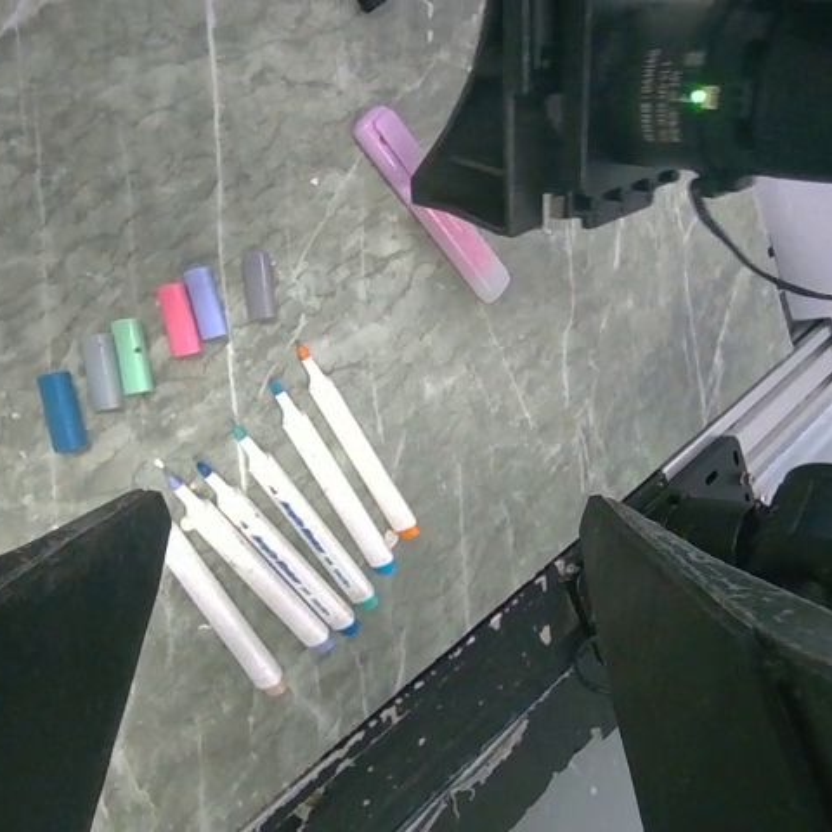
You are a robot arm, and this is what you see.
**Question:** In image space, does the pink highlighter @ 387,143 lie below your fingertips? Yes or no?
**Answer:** No

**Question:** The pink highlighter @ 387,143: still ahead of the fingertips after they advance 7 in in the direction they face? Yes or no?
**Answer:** Yes

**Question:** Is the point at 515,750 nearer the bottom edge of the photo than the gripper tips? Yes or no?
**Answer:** Yes

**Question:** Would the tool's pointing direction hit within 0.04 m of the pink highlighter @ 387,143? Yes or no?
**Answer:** No

